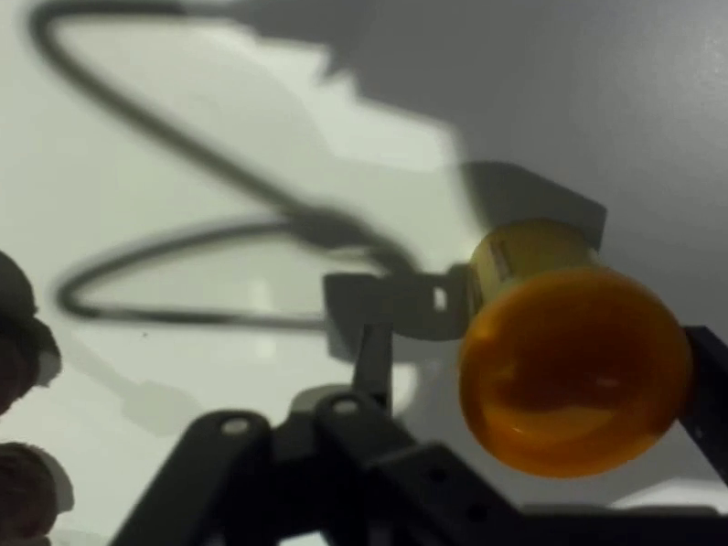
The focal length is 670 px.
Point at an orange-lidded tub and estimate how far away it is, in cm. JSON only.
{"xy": [574, 372], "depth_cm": 14.7}
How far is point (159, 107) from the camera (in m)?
0.17
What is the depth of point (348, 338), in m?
0.20
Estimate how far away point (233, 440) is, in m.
0.11
